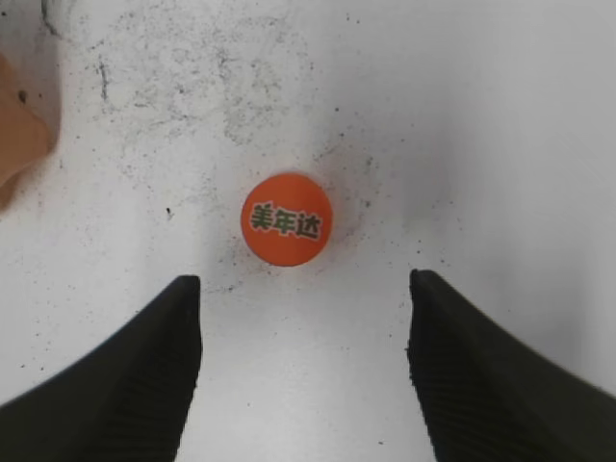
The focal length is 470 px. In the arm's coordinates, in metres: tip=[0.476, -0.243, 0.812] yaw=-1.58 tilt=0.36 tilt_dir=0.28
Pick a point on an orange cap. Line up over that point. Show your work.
Orange cap: at (286, 218)
Going straight down, the gripper lands at: (315, 280)
Gap right in the picture ≈ -0.008 m
Gap up in the picture ≈ 0.022 m
Picture right, in the arm's axes = (cos(yaw), sin(yaw)) = (cos(-1.58), sin(-1.58)) = (-0.009, -1.000)
Picture up, in the arm's axes = (-sin(yaw), cos(yaw)) = (1.000, -0.009)
Move = gap right × picture right + gap up × picture up = -0.008 × (-0.009, -1.000) + 0.022 × (1.000, -0.009) = (0.022, 0.008) m
New position = tip + move = (0.476, -0.243) + (0.022, 0.008) = (0.498, -0.235) m
Length of the move = √(0.022² + 0.008²) = 0.023 m
Already lined up (within 0.02 m)? 0.023 ≥ 0.02, so no
